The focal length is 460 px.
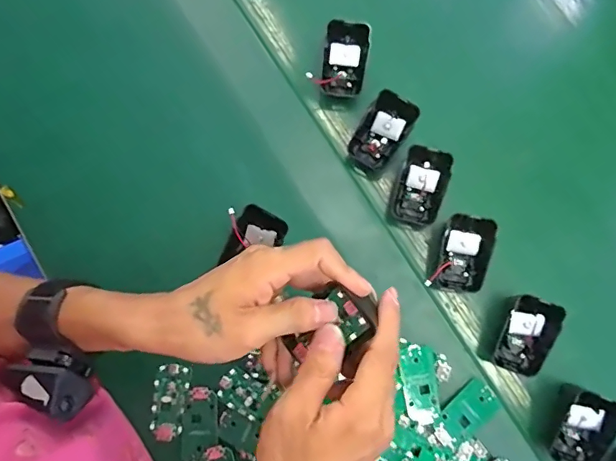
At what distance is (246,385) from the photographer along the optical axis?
407mm

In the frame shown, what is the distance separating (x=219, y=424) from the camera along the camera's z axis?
0.402m

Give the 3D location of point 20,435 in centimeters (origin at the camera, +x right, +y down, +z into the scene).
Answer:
(-17.8, 12.7, 28.2)

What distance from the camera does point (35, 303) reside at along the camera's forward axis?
0.311 m

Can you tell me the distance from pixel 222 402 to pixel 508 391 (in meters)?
0.260

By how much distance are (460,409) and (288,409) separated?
199 millimetres

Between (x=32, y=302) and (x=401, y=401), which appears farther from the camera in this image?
(x=401, y=401)

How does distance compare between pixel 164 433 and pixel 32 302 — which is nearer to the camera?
pixel 32 302

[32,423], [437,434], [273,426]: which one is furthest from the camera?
[437,434]

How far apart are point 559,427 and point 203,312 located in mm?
323

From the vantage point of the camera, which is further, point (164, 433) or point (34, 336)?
point (164, 433)

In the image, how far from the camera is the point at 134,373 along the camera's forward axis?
0.410 m

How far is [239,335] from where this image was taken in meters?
0.275

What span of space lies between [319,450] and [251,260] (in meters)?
0.117

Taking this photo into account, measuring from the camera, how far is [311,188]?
17.87 inches

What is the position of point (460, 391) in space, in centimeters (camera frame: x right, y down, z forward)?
(13.4, 14.3, 40.3)

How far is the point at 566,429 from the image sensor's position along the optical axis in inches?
15.65

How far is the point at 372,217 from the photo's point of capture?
43.3 cm

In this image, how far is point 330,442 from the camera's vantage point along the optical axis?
0.855 ft

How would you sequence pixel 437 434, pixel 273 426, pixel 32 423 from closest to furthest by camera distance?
1. pixel 273 426
2. pixel 32 423
3. pixel 437 434

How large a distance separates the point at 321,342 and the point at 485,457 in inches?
8.61

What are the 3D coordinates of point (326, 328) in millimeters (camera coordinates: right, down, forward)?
(12, 63, 289)

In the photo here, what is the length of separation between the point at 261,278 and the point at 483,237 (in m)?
0.229
